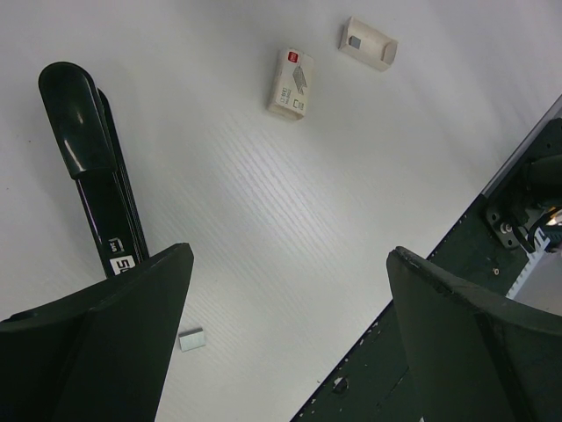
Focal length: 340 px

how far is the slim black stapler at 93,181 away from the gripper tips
13.3 cm.
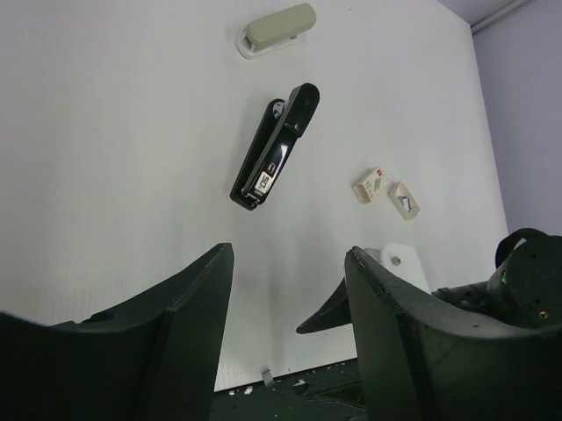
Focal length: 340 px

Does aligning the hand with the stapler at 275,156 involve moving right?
No.
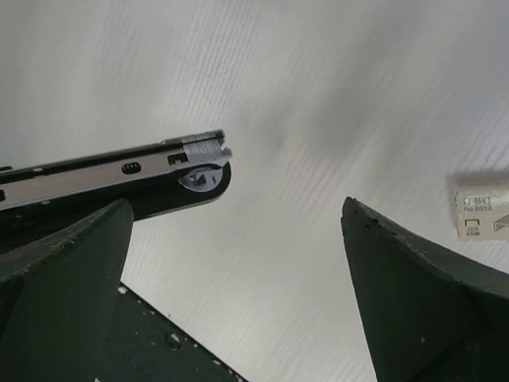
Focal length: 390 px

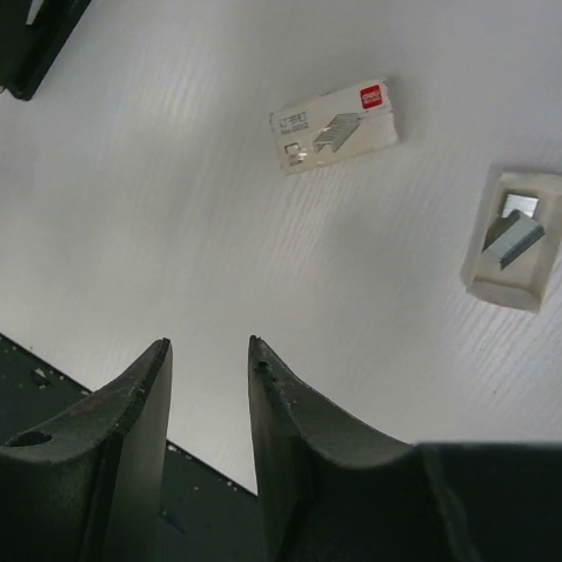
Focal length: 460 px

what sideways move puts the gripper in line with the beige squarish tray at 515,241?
Right 13.0 cm.
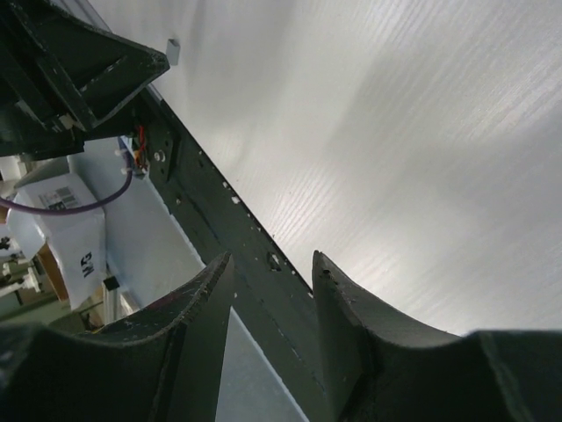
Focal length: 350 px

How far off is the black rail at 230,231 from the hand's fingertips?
18.7 cm.
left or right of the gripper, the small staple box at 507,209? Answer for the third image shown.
Right.
